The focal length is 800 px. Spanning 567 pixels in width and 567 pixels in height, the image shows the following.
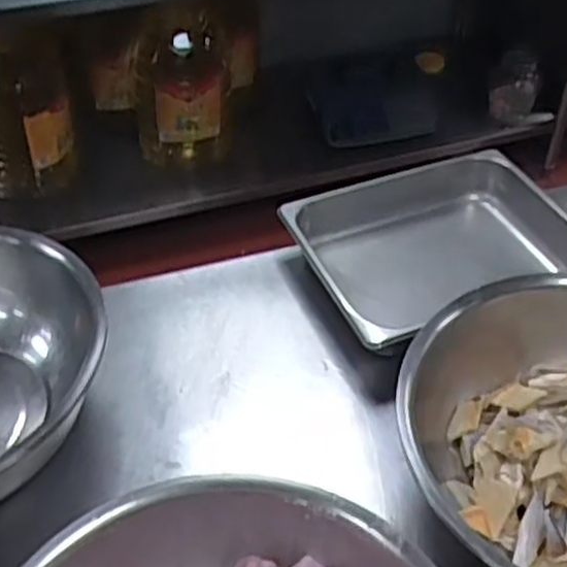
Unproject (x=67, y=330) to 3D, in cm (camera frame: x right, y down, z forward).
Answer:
(-22.6, 4.9, 83.2)

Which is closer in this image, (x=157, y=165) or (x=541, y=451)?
(x=541, y=451)

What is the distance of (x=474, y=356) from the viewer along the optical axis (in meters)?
0.852

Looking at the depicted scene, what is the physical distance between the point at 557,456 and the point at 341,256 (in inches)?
14.55

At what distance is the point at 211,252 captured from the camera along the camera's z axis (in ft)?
5.767

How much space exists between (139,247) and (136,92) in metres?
0.324

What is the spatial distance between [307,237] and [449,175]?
0.236 metres

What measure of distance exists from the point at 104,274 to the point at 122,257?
0.052 metres

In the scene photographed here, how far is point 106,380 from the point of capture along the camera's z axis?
817mm

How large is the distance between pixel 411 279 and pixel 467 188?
0.151 meters

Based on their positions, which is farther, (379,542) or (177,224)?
(177,224)

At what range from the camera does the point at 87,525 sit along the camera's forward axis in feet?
1.986

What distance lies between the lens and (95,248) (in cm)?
163.8

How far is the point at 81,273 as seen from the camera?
2.616 feet

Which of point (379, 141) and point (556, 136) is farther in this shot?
point (556, 136)

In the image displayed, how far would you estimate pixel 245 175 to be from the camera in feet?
6.068

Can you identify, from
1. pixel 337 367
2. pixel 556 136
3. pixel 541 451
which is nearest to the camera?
pixel 541 451

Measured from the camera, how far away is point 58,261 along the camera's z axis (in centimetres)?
81.2

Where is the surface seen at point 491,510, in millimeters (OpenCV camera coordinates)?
(188, 206, 728)

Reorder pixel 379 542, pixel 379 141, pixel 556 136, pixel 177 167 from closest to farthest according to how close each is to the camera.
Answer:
pixel 379 542 < pixel 177 167 < pixel 379 141 < pixel 556 136

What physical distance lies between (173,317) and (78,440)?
17.7 centimetres

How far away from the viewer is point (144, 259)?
5.567 feet

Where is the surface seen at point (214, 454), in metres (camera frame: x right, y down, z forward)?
(-0.068, 0.170, 0.796)
